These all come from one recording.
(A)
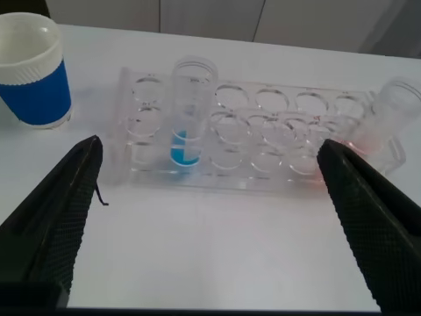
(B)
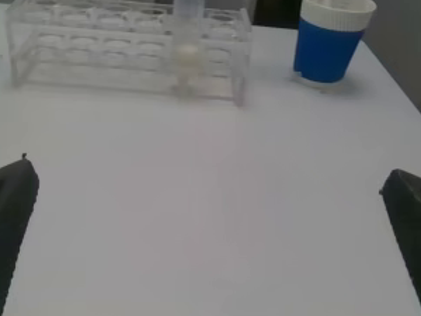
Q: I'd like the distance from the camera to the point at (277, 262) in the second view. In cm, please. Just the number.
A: 31.0
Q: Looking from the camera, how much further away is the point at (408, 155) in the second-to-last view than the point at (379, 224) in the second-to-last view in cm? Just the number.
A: 25.4
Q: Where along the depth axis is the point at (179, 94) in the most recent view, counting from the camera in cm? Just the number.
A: 48.3
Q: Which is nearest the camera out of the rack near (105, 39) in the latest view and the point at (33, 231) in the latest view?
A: point at (33, 231) in the latest view
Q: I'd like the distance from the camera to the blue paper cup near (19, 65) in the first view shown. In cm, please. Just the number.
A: 21.0
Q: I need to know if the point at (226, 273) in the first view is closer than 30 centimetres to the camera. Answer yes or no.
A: Yes.
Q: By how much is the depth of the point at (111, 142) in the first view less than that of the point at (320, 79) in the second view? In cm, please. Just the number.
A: 24.5
